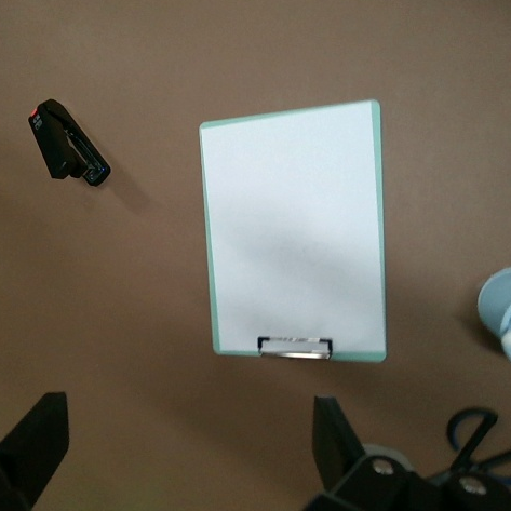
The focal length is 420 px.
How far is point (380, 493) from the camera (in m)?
0.095
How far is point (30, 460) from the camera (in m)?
0.120
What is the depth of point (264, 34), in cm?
51.1
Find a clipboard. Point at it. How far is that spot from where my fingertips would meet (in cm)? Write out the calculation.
Where the fingertips would meet: at (194, 405), depth ~ 16.4 cm
Clipboard: at (292, 178), depth ~ 51.7 cm
Ahead = object depth - fingertip depth = 51.7 - 16.4 = 35.3 cm
Right of the fingertips ~ 9.8 cm
Down from the fingertips ~ -15.2 cm
Straight-line distance = sqrt(ahead**2 + right**2 + down**2) = sqrt(35.3**2 + 9.8**2 + (-15.2)**2) = 39.7 cm
